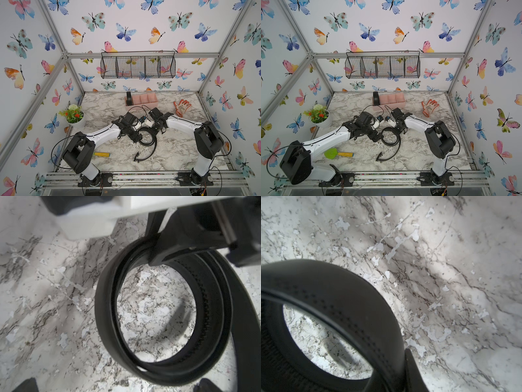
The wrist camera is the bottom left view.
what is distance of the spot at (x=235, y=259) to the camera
86 millimeters
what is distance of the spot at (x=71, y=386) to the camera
185 millimeters
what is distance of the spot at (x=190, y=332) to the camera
220 millimeters
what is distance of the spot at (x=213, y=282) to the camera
171 millimeters
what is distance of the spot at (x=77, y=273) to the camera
204 millimeters
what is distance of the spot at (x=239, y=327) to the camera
219 millimeters
